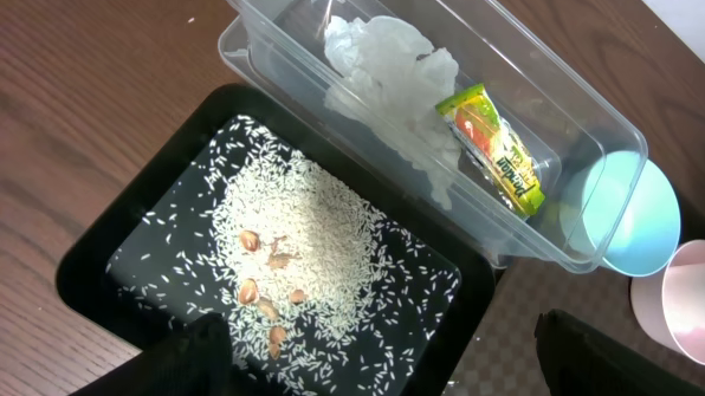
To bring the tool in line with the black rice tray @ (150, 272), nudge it left.
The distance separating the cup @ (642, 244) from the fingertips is thirty-nine centimetres.
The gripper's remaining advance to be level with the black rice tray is sixteen centimetres.
